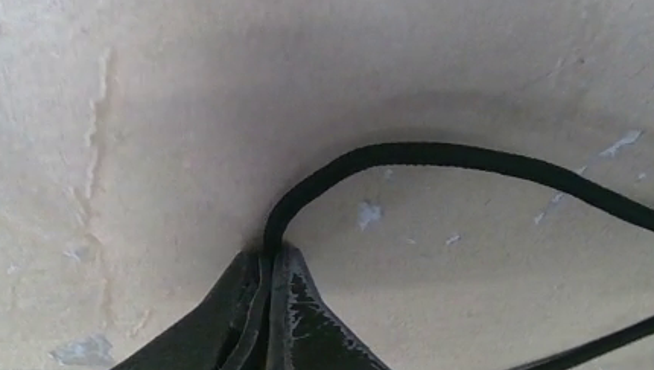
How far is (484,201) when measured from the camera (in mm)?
144

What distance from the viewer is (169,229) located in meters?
0.139

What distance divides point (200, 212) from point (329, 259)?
33mm

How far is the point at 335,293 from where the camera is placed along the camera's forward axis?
162 millimetres

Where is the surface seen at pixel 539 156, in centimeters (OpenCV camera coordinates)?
(4.4, -0.6, 13.6)

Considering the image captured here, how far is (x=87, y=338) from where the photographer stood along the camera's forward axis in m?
0.165

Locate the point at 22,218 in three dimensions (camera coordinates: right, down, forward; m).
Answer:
(-0.062, 0.007, 0.131)

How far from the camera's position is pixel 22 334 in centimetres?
16.0

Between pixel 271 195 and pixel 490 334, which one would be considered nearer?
pixel 271 195

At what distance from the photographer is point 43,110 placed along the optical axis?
11.4 cm

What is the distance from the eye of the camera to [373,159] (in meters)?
0.130

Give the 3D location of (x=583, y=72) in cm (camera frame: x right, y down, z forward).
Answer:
(4.7, -2.1, 12.1)

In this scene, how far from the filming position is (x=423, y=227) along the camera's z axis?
0.485 feet

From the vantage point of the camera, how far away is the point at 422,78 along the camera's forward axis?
118mm

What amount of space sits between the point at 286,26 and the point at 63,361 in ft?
0.375

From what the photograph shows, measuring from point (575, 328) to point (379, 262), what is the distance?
6.9cm

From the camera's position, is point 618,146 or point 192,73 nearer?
point 192,73

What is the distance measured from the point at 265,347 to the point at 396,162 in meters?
0.052

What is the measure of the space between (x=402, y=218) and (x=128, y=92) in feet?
0.213

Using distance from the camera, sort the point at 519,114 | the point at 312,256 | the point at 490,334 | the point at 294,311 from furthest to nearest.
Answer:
the point at 490,334 → the point at 312,256 → the point at 519,114 → the point at 294,311

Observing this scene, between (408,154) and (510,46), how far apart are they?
2.9 cm

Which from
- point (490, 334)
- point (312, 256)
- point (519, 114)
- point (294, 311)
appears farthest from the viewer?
point (490, 334)

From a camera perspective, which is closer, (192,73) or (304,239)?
(192,73)
